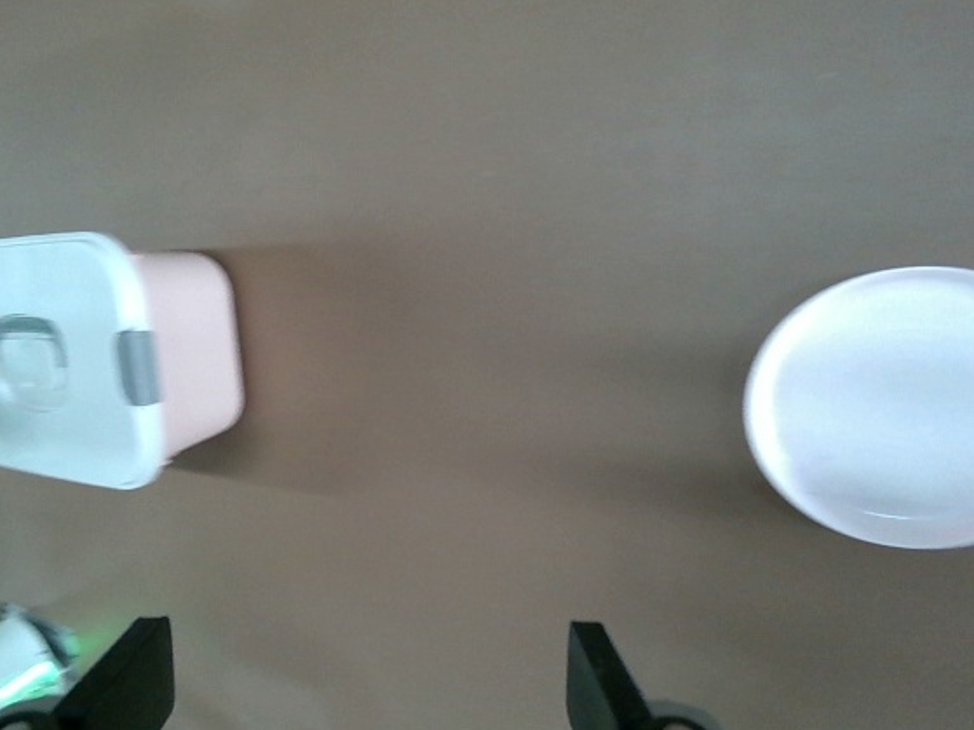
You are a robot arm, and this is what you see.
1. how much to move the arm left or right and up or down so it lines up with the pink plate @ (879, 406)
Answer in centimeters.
Right: 32.1 cm, up: 1.6 cm.
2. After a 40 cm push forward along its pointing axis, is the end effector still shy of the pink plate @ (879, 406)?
No.
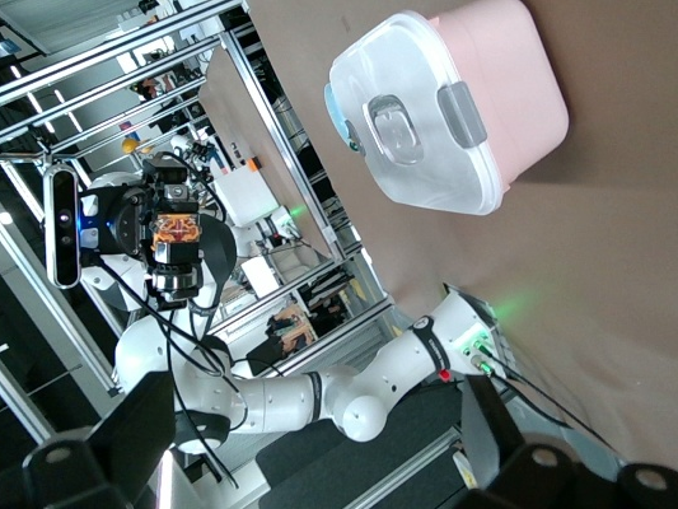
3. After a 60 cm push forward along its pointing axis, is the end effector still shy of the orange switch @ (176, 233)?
No.
